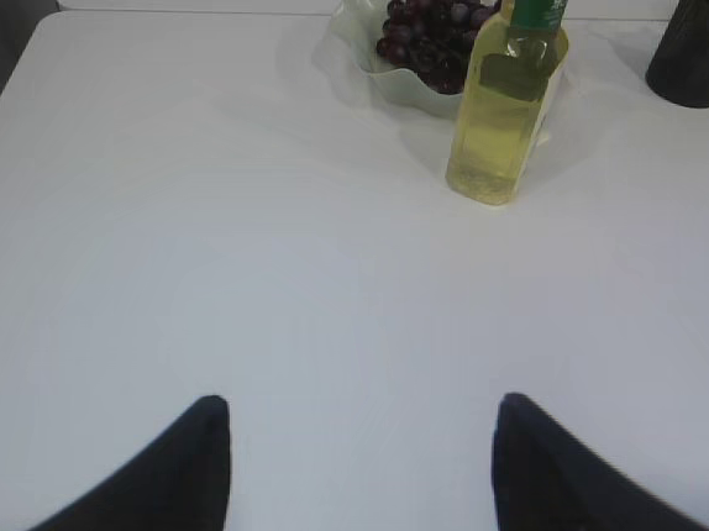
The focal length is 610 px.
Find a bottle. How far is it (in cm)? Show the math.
Position in the image: (516, 54)
Edge pixels: (466, 81), (542, 107)
Span in pixels = √((542 − 466)² + (107 − 81)²) = 80 px
Real span ≈ 5.7 cm
Distance from the camera = focal length × real span ÷ span in pixels = 610 × 5.7 ÷ 80 = 43.5 cm
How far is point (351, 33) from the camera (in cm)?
60.4
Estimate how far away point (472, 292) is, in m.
0.440
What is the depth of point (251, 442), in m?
0.360
